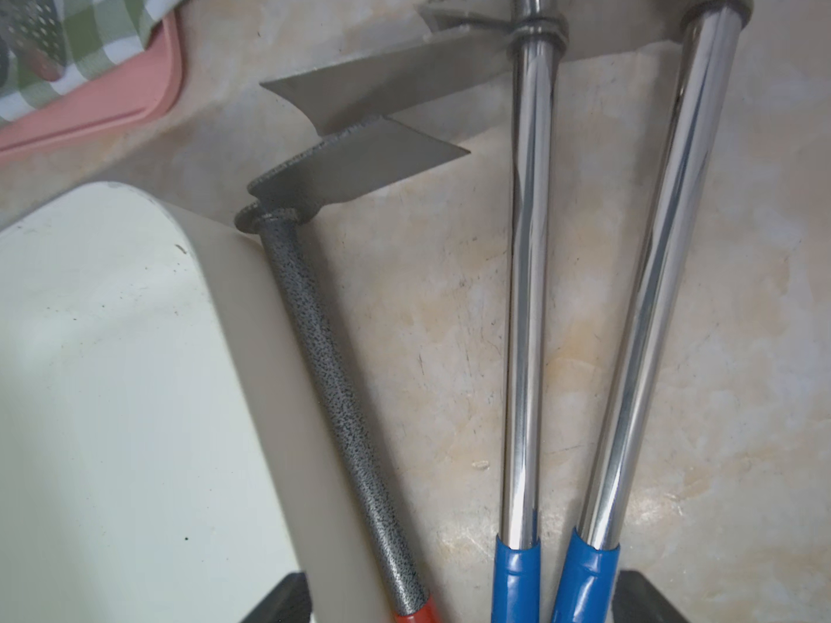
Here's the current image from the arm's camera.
To reach the shaft @ <275, 225>, does the green checked cloth @ <111, 14> need to go left or right, judging by the image?
Right.
To be placed on the green checked cloth @ <111, 14>, does the shaft @ <275, 225> have to go down or up in the frame?
Up.
